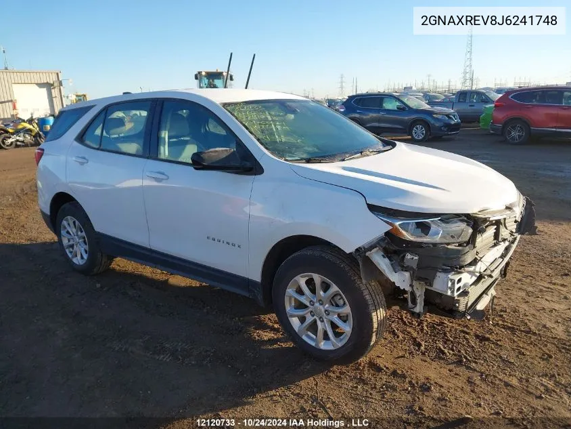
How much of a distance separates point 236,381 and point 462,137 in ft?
53.8

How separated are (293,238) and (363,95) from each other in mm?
14864

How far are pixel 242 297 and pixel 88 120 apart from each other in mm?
2395

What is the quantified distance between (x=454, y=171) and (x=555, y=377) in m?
1.51

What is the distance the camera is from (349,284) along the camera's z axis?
9.58 ft

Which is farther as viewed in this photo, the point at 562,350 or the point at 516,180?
the point at 516,180

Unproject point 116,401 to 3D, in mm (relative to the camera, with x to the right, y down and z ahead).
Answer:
(-1056, 1168, 2923)

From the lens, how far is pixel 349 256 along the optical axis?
3.00 metres

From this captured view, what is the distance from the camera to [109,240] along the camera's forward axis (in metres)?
4.53

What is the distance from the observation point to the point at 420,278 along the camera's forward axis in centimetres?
280

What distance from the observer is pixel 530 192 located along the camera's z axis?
7.90 m

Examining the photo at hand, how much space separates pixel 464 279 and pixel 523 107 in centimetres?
1314

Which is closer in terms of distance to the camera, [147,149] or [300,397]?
[300,397]

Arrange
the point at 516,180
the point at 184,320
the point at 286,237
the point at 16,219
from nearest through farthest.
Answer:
the point at 286,237, the point at 184,320, the point at 16,219, the point at 516,180

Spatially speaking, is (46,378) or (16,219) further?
(16,219)

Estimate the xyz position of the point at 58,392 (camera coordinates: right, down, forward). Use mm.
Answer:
(-1479, 1155, 3044)

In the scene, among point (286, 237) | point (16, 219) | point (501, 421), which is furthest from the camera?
point (16, 219)

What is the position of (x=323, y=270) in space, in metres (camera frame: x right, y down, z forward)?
(0.24, 0.36, 2.99)

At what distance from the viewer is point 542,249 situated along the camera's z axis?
524cm

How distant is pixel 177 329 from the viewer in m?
3.81

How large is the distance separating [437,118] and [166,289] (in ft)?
43.7

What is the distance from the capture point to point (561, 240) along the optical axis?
547 cm

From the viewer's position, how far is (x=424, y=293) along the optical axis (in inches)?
113
